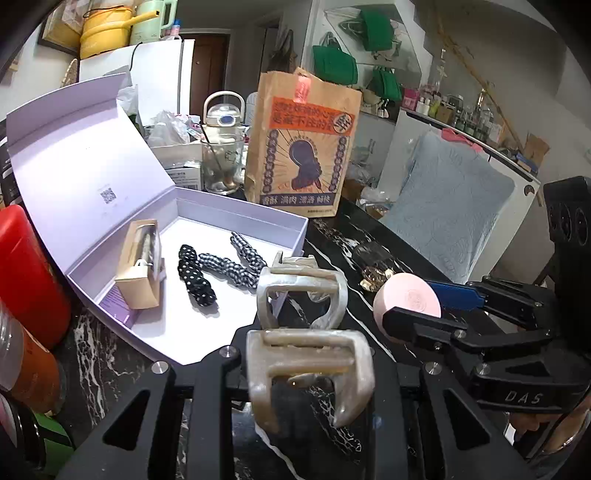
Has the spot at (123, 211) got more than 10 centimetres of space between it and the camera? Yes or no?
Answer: Yes.
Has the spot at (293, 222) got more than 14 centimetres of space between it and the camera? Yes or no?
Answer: Yes.
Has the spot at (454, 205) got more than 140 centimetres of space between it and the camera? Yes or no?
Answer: No.
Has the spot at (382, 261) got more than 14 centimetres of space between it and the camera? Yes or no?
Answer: Yes.
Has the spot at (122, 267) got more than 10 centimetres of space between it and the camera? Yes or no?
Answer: Yes.
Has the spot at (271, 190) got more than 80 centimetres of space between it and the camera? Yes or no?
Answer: No.
